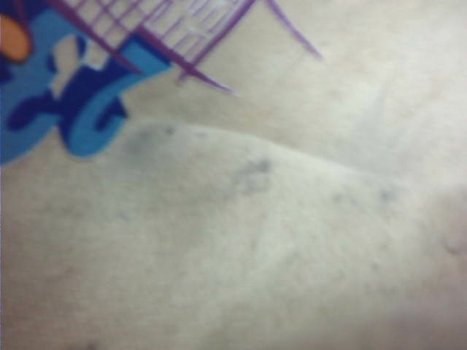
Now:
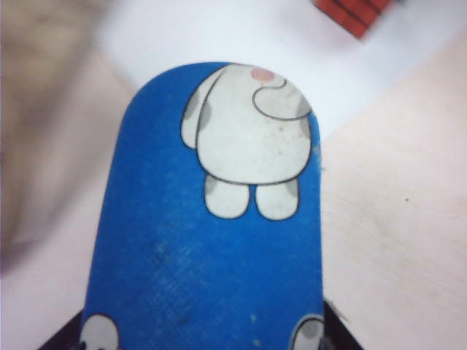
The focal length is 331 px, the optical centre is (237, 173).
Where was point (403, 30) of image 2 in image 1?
out of view
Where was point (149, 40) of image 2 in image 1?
out of view
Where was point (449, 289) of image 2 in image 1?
out of view
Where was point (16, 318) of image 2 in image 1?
out of view
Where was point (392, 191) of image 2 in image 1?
out of view
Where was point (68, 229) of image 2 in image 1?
out of view
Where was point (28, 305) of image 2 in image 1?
out of view
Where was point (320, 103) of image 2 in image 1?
out of view
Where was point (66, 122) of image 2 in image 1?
out of view
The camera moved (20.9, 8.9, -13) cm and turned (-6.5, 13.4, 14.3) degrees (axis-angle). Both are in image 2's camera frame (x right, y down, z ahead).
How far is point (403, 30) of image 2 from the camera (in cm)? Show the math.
Same point in image 1: out of view, so can't triangulate
Depth ≈ 30.3 cm
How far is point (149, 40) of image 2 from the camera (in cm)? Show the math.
Same point in image 1: out of view, so can't triangulate
Depth ≈ 27.8 cm
